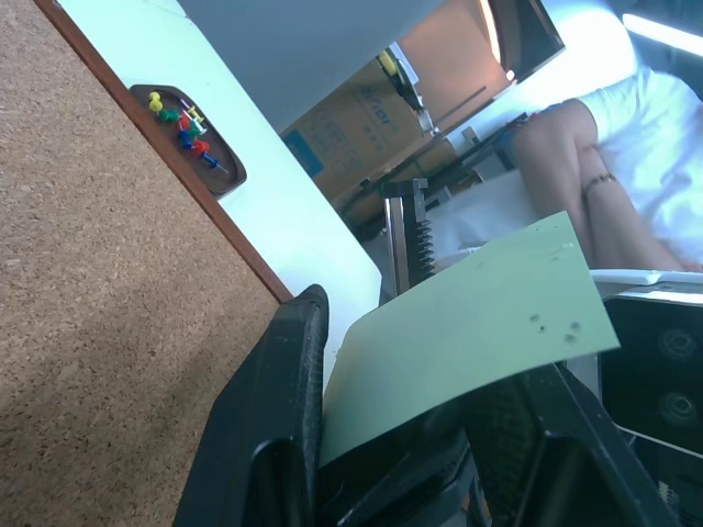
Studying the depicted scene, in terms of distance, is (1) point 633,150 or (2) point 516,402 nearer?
(2) point 516,402

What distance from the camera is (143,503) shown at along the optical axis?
0.13 metres

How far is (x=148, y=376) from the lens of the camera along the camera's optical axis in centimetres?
16.1

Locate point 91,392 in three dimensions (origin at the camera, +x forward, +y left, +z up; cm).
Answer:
(13.8, 8.4, -4.0)

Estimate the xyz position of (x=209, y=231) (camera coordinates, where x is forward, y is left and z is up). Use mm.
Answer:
(254, 84, 21)

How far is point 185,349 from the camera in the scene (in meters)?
0.18

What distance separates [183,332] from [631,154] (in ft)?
2.91

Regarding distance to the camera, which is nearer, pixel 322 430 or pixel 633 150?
pixel 322 430

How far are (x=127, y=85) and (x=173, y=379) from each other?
22.4cm

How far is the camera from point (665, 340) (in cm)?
10.7

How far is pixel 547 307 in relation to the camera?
0.06 m

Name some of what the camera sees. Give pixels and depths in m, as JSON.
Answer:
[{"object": "pushpins", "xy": [186, 118], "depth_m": 0.315}]

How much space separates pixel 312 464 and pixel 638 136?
961mm

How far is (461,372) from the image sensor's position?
0.205 ft

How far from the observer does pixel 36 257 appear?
0.15m

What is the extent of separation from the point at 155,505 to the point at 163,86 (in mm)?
287

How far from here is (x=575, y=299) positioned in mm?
61
